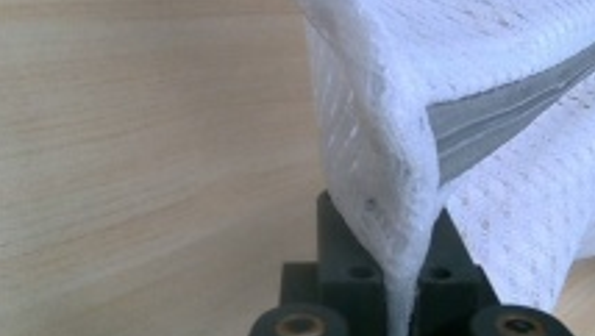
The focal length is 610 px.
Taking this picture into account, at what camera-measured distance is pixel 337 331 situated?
7.0 cm

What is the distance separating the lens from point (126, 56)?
0.139m

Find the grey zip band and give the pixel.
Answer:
(535, 98)

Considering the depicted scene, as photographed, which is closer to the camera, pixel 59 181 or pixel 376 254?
pixel 376 254

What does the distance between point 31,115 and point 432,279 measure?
0.085 m

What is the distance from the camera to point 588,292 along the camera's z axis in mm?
295

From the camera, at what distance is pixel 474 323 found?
0.232 ft

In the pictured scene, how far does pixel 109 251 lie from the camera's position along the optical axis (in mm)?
126

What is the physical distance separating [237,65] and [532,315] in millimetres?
110

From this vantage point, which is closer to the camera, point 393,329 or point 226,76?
point 393,329

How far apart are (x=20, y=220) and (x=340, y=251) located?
6.4 centimetres

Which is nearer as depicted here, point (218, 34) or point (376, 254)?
point (376, 254)

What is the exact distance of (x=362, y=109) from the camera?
92 millimetres

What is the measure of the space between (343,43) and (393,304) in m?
0.040

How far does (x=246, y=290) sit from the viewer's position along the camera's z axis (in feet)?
0.486

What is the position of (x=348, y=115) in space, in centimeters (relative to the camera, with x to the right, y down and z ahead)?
(0.8, -0.8, 9.8)

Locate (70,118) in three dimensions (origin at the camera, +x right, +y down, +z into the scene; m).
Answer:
(-0.047, -0.010, 0.126)

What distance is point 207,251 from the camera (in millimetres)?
142
